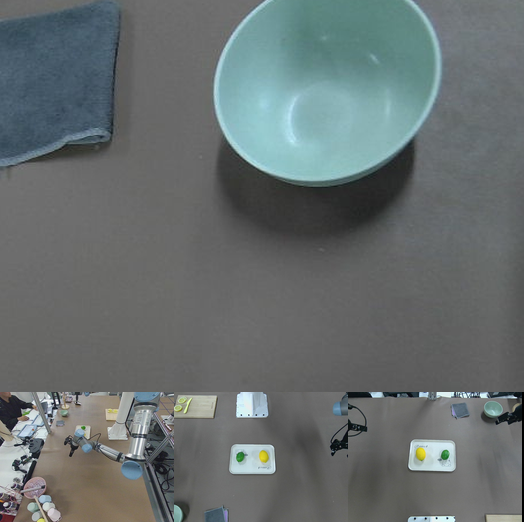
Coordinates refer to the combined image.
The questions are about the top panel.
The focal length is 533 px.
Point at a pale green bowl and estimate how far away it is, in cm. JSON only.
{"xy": [324, 87], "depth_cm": 36.8}
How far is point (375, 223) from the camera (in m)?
0.347
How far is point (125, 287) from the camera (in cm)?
38.8
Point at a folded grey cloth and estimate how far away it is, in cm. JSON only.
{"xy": [47, 79], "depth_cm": 43.2}
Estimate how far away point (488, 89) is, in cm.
34.4
